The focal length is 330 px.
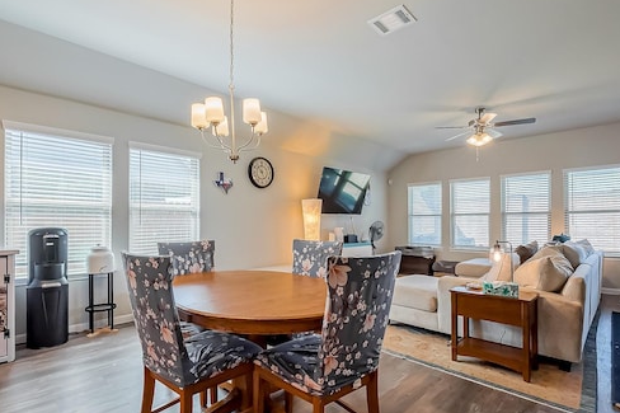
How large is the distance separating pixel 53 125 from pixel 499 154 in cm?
687

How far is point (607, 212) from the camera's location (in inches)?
213

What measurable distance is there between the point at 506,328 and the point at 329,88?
9.93 feet

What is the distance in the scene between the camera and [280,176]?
544cm

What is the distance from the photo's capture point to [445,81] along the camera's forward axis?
3.78 meters

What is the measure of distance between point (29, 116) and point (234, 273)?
2552 millimetres

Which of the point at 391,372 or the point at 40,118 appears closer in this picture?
the point at 391,372

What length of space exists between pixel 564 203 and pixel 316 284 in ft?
18.3

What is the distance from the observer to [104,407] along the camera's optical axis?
2.00 metres

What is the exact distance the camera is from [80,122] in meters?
3.47

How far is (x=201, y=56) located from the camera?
125 inches

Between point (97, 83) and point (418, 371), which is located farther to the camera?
point (97, 83)

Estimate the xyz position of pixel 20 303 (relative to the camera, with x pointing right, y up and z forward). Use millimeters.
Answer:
(-2741, -921, 3038)

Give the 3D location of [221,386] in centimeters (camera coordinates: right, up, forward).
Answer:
(-64, -130, 231)

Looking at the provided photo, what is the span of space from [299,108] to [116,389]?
12.4 feet

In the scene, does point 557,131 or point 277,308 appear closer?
point 277,308

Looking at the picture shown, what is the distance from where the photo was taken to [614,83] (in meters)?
3.87

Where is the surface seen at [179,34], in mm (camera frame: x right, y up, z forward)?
(-1082, 1406, 2808)

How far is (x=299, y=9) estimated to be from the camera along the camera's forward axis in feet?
8.19

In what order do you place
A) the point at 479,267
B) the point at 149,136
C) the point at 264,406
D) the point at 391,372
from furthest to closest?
1. the point at 479,267
2. the point at 149,136
3. the point at 391,372
4. the point at 264,406

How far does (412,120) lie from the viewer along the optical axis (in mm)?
5220

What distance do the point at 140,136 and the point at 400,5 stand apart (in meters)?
3.06

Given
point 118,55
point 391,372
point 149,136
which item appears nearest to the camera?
point 391,372
